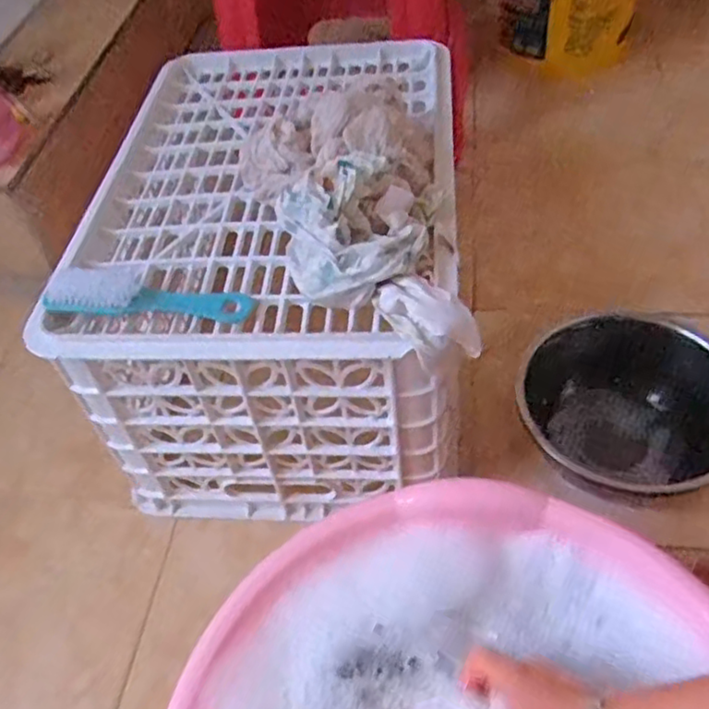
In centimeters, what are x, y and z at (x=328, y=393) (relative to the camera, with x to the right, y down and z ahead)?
(-2.1, 3.1, 52.5)

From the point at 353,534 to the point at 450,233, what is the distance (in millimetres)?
254

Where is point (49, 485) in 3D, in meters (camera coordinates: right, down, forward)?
(-0.337, 0.144, 0.731)

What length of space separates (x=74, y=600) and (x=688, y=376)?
26.25 inches

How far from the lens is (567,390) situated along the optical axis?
2.406ft

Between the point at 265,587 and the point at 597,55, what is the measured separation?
1.260m

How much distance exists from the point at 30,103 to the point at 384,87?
29.04 inches

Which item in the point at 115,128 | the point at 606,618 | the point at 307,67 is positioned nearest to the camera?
the point at 606,618

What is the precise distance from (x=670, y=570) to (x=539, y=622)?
0.321ft

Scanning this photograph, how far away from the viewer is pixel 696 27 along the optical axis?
1.293m

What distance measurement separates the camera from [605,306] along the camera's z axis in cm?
88.9

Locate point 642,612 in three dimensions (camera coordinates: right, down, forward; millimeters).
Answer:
(200, 179, 459)

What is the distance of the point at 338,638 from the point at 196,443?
0.225 meters

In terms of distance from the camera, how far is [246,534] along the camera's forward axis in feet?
2.184

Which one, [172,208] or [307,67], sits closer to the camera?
[172,208]

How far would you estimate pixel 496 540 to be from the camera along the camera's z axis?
1.624 ft

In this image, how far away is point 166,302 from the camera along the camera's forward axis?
52.1 cm

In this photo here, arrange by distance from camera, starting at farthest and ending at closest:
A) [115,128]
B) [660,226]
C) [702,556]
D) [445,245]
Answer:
[115,128], [660,226], [702,556], [445,245]

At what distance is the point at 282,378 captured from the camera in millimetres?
516

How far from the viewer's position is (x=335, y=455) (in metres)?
0.596

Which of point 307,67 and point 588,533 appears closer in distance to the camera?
point 588,533

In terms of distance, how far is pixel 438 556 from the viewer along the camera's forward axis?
19.43 inches

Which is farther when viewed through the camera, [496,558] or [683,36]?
[683,36]
